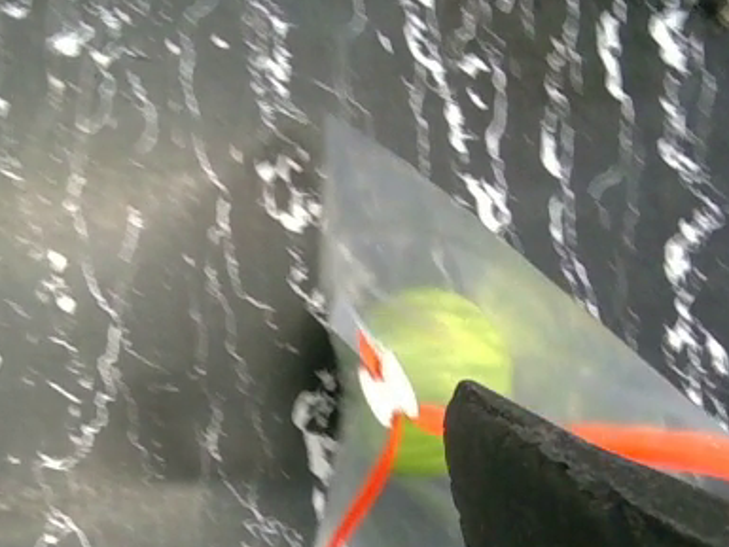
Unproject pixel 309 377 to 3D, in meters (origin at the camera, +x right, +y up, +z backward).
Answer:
(-0.032, -0.058, -0.461)

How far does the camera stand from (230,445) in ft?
1.44

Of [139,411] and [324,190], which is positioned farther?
[324,190]

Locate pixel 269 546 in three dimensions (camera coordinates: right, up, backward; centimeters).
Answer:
(-5.3, -15.1, -44.8)

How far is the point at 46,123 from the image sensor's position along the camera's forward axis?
0.39m

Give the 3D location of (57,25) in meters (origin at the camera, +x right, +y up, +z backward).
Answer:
(-0.153, 0.125, -0.393)

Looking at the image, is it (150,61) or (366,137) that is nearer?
(150,61)

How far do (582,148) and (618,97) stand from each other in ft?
0.15

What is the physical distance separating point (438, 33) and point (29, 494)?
0.35 m

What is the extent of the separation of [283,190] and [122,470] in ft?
0.57

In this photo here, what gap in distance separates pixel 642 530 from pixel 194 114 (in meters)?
0.38

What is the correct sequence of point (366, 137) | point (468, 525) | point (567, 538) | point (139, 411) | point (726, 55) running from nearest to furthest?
point (567, 538)
point (468, 525)
point (139, 411)
point (366, 137)
point (726, 55)

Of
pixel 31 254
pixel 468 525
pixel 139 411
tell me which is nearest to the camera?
pixel 468 525

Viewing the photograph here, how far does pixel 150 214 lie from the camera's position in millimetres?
416

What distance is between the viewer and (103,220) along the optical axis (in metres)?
0.40

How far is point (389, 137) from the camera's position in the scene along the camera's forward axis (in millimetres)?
488

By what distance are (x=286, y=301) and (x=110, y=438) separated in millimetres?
121

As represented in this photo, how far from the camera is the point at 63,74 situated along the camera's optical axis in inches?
15.52

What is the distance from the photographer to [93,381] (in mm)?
400

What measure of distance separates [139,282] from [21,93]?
0.11 metres

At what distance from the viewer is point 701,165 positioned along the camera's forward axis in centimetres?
61.2

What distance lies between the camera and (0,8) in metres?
0.38

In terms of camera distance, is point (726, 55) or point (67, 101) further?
point (726, 55)
